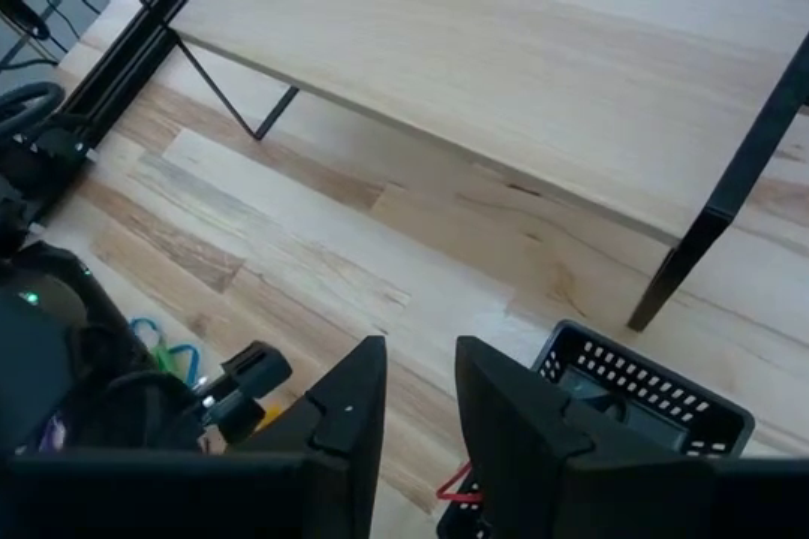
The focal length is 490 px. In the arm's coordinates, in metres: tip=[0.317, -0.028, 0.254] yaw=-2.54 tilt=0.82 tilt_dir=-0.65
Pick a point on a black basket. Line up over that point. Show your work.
Black basket: at (689, 419)
Where the gripper would land: (511, 439)
Error right in the image: about 0.110 m
Error up in the image: about 0.008 m
Image right, in the arm's axes = (cos(yaw), sin(yaw)) = (cos(-2.54), sin(-2.54)) = (-0.824, -0.566)
Image up, in the arm's axes = (-sin(yaw), cos(yaw)) = (0.566, -0.824)
Move = error right * image right + error up * image up = 0.110 * (-0.824, -0.566) + 0.008 * (0.566, -0.824) = (-0.086, -0.069) m
New position = tip + move = (0.317, -0.028) + (-0.086, -0.069) = (0.231, -0.097) m
Distance to move = sqrt((-0.086)^2 + (-0.069)^2) = 0.110 m
Lined up before the move (within 0.02 m)? 0.110 >= 0.02, so no
